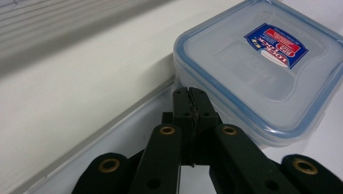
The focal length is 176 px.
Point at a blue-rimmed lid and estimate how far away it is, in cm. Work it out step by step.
Location: (259, 60)
Edges: (191, 28), (327, 105)
Size in the image = √((327 − 191)² + (105 − 28)²) = 156 px
Physical size ≈ 9.4 cm
Distance = focal length × physical size / size in the image = 176 × 9.4 / 156 = 10.6 cm
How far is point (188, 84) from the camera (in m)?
0.110
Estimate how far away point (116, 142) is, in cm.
12.3
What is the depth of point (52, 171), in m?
0.107
